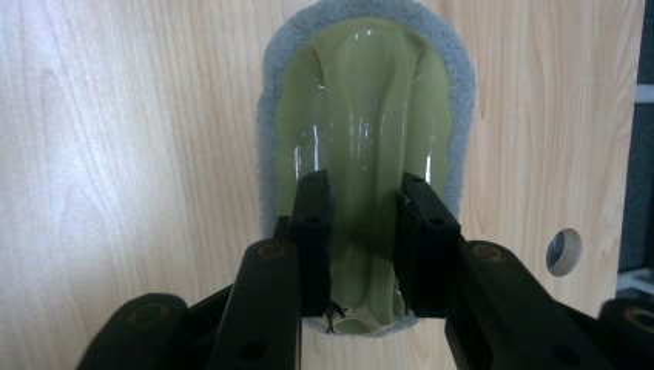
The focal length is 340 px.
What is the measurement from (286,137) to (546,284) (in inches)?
13.49

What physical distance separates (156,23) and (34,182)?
0.11 metres

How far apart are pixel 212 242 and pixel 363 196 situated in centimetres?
14.8

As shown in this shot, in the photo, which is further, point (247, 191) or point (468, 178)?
point (468, 178)

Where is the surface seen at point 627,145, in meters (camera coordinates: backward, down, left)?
(-0.337, -0.039, -0.304)

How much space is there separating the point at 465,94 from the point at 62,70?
19.5cm

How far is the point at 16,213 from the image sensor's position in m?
0.17

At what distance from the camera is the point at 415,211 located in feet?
0.27

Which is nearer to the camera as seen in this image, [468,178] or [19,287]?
[19,287]

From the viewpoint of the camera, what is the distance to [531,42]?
0.27m

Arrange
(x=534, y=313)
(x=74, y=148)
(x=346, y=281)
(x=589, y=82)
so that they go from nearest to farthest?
1. (x=534, y=313)
2. (x=346, y=281)
3. (x=74, y=148)
4. (x=589, y=82)

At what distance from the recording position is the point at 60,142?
176 mm

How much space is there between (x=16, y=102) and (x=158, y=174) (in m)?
0.07

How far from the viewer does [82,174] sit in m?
0.18

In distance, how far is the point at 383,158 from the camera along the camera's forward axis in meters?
0.09

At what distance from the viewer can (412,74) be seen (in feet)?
0.31

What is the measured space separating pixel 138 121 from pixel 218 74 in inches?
2.04

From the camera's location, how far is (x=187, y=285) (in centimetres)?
21.1

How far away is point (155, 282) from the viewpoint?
0.670ft

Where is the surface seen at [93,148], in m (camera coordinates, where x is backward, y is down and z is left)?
(-0.181, -0.020, 0.127)

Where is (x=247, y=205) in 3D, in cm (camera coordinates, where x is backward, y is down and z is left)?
(-21.6, 1.4, 5.1)

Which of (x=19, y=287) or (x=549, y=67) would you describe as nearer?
(x=19, y=287)

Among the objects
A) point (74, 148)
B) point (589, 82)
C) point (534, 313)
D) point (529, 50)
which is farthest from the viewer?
point (589, 82)
